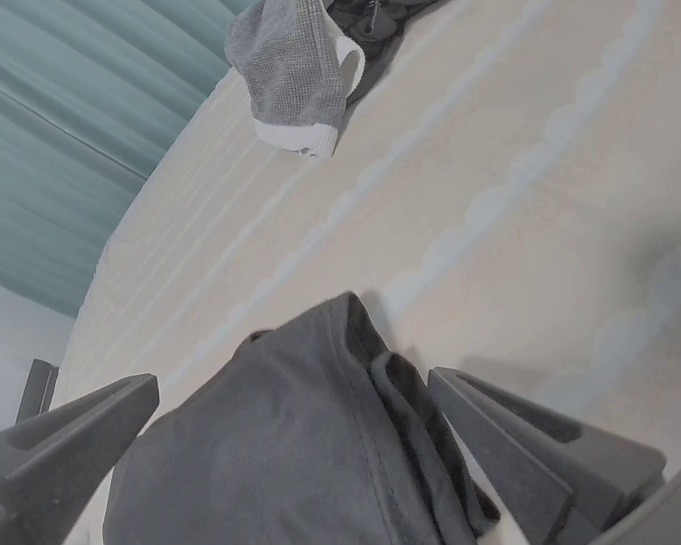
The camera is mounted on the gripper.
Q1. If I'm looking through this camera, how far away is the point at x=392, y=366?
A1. 4.8 in

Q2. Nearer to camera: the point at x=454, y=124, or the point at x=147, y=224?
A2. The point at x=454, y=124

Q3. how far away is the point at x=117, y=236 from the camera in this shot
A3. 40.4 in

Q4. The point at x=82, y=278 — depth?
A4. 67.5 in

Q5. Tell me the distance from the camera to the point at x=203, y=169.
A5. 18.9 in

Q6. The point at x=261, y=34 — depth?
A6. 8.8 in

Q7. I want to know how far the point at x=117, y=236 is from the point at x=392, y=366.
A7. 52.2 in

